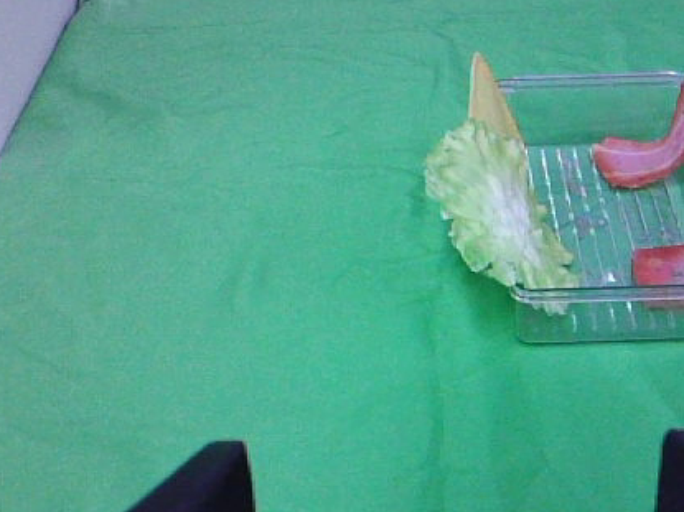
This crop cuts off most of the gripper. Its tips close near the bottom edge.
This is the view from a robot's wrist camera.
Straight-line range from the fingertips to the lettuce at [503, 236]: 31cm.
